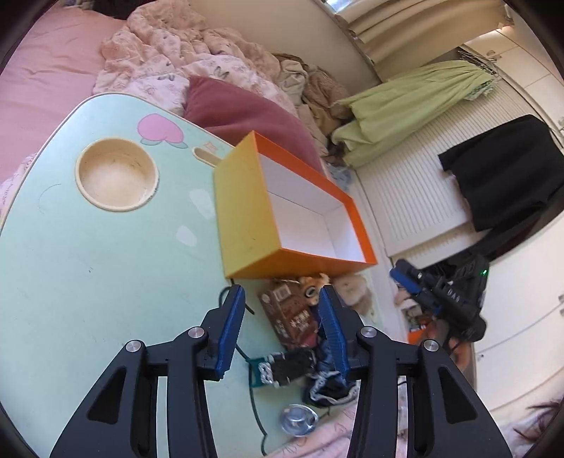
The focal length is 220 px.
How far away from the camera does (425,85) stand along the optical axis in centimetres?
75.8

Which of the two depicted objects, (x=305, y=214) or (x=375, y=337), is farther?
(x=305, y=214)

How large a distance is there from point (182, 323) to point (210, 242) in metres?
0.084

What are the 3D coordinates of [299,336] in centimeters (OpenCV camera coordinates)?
(2.0, 10.2, 20.6)

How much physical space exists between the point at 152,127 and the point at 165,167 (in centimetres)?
6.4

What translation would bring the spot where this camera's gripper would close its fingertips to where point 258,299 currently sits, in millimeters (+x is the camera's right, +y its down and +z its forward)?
(-22, 29, 85)

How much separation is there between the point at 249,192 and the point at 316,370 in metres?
0.194

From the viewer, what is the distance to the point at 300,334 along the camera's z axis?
8.16 inches

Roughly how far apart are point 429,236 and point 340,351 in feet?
3.328

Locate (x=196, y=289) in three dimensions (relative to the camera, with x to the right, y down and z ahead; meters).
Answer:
(-0.070, 0.044, 0.169)

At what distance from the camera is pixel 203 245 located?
195 millimetres

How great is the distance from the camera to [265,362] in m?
0.170

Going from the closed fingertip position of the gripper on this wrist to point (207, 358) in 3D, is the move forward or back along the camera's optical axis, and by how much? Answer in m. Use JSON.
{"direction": "back", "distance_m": 0.066}

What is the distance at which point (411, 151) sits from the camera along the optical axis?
3.134ft

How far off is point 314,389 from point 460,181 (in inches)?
40.47

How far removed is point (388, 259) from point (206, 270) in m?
0.968

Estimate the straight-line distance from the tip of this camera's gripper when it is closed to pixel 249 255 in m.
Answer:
0.061

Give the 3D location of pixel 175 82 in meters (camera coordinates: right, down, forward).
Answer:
(-0.256, -0.374, 0.382)

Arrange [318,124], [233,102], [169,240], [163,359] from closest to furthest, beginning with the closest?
[163,359]
[169,240]
[233,102]
[318,124]

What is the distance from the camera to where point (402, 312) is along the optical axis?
0.836 meters

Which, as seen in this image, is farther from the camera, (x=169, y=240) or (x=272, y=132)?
(x=272, y=132)

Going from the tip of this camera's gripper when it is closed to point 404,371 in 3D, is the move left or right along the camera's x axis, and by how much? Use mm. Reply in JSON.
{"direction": "right", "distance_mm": 46}

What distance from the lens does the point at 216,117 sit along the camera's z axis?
323 millimetres

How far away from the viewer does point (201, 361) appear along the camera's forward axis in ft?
0.206

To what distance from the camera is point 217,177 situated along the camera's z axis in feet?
0.787

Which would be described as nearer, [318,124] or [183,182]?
[183,182]

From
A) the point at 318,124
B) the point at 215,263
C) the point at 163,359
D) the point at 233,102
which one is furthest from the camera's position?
the point at 318,124
